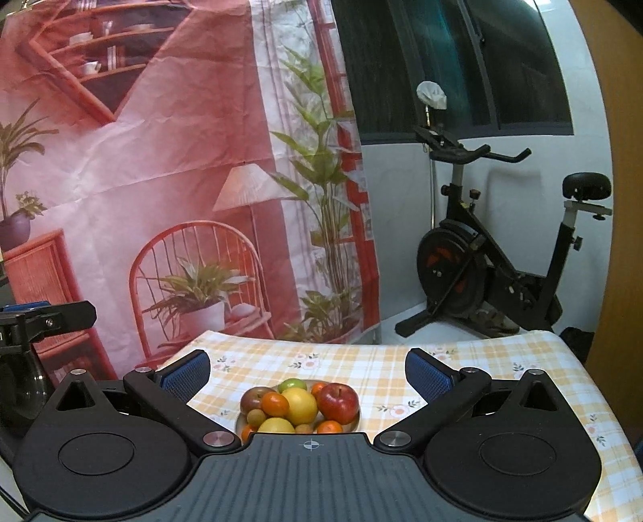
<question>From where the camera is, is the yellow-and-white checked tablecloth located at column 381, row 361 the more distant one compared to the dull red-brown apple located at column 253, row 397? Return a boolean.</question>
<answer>true</answer>
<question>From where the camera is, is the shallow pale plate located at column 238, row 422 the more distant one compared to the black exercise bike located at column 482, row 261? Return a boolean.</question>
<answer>false</answer>
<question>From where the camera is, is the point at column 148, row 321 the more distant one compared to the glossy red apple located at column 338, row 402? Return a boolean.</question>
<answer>true</answer>
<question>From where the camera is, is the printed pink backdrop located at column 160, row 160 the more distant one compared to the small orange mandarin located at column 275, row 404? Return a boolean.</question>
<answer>true</answer>
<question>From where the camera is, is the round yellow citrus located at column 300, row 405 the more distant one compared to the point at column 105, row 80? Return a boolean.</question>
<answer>false</answer>
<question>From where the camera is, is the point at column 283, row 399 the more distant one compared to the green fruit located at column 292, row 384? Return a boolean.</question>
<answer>false</answer>
